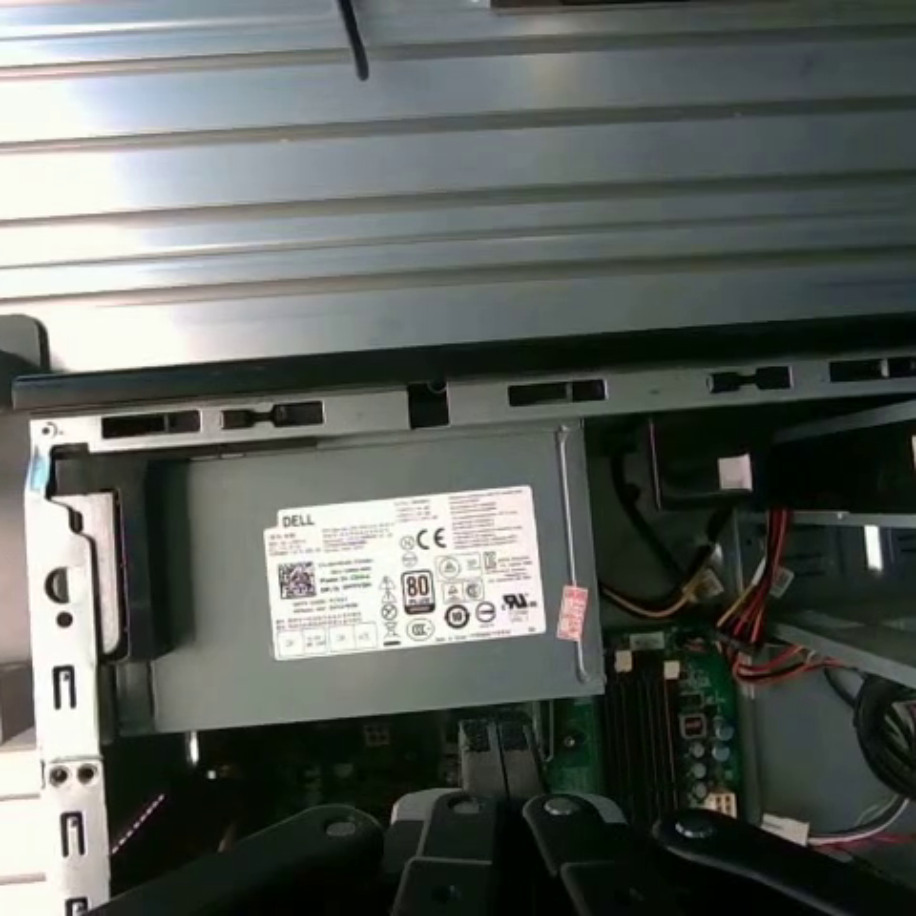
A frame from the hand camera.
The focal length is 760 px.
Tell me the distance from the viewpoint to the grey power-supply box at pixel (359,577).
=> Estimated at 21.4 centimetres.
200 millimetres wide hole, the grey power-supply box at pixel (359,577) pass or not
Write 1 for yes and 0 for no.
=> 1
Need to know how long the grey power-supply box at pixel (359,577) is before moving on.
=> Around 12.0 centimetres, longest side.
